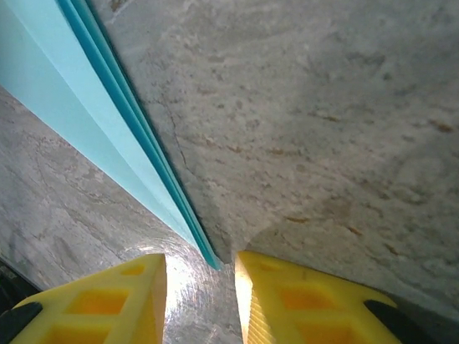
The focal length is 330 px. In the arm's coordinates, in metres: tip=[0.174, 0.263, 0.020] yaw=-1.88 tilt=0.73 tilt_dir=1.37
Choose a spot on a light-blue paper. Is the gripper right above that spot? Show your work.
Light-blue paper: at (24, 9)
Going straight down, the gripper lands at: (215, 255)
Gap right in the image ≈ -0.081 m
Gap up in the image ≈ 0.064 m
Image right, in the arm's axes = (cos(yaw), sin(yaw)) = (cos(-1.88), sin(-1.88)) = (-0.304, -0.953)
Image up, in the arm's axes = (-sin(yaw), cos(yaw)) = (0.953, -0.304)
Move = gap right × image right + gap up × image up = -0.081 × (-0.304, -0.953) + 0.064 × (0.953, -0.304) = (0.086, 0.058) m
New position = tip + move = (0.174, 0.263) + (0.086, 0.058) = (0.260, 0.321) m
Distance to move = √(0.086² + 0.058²) = 0.104 m
Lined up (within 0.02 m)? 0.104 ≥ 0.02, so no
